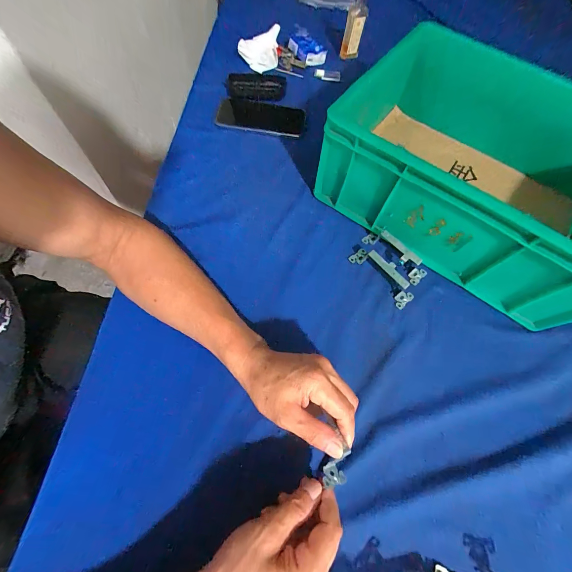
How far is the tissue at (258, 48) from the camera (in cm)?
59.2
